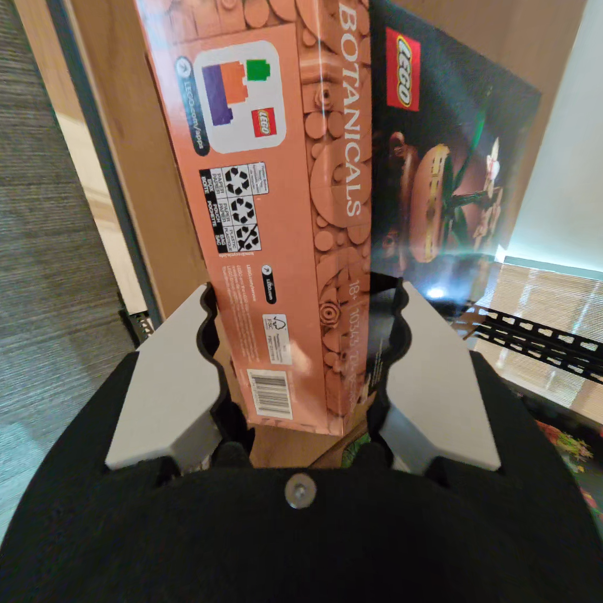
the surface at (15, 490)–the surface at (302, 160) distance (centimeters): 112.3
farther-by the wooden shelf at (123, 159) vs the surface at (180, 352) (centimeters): 3.7
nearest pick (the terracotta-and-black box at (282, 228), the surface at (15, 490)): terracotta-and-black box at (282, 228)
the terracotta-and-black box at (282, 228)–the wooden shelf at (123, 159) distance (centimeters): 8.4
